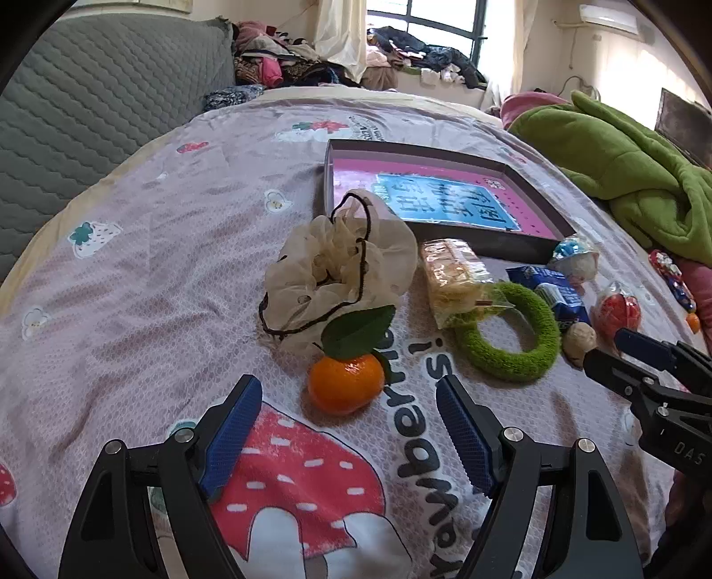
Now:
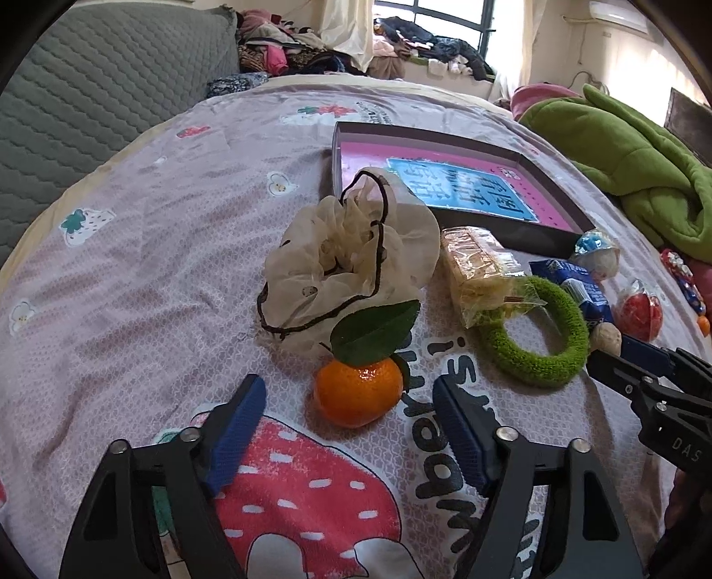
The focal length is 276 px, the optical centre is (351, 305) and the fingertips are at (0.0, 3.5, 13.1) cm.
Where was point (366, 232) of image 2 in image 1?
[352, 247]
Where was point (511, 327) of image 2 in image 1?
[485, 328]
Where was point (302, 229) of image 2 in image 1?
[296, 245]
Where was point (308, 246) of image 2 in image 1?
[302, 261]
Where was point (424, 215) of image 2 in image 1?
[403, 231]
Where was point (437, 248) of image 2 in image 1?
[415, 260]
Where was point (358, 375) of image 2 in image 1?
[344, 368]
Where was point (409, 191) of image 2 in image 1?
[389, 210]
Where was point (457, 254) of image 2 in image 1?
[434, 264]
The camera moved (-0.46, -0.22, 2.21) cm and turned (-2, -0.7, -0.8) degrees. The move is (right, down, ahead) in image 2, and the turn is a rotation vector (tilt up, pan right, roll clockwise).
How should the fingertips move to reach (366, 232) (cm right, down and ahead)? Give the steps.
Same point in image 1: (352, 247)
Lens distortion: small
With the camera's turn undone = (352, 247) rotated by (2, 0.7, 0.8) degrees = (356, 237)
Shift in x = 356 − 366 = -10 px
Pixels from centre = 356 − 351 = 5 px
Depth = (focal length × move right − pixels from centre × move ahead) ÷ shift = (276 × (-0.46) − 5 × 2.21) ÷ (-10) = (-126.96 − 11.05) ÷ (-10) = -138.01 ÷ (-10) = 13.8 cm
Right of the camera ≈ 0.7 cm
Down from the camera ≈ -3.8 cm
From the fingertips = (right, down, depth) − fingertips = (0.7, -3.8, 13.8) − (0.0, 3.5, 13.1) = (0.7, -7.3, 0.7) cm
Between the fingers? no
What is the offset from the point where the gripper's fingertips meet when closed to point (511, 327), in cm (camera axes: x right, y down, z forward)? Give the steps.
Same point in image 1: (485, 328)
Lens distortion: too large to triangulate
Estimated depth ≈ 15.0 cm
Right of the camera ≈ 9.9 cm
Down from the camera ≈ 1.3 cm
From the fingertips = (right, down, depth) − fingertips = (9.9, 1.3, 15.0) − (0.0, 3.5, 13.1) = (9.9, -2.2, 1.9) cm
Between the fingers? no
